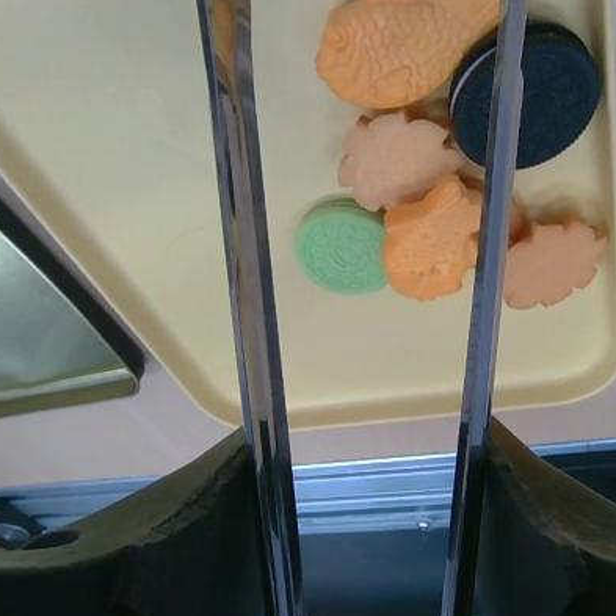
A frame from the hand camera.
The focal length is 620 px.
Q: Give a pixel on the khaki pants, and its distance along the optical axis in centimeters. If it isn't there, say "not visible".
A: not visible
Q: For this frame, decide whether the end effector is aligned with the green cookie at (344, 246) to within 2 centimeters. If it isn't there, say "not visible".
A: no
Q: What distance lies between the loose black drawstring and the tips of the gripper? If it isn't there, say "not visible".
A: not visible
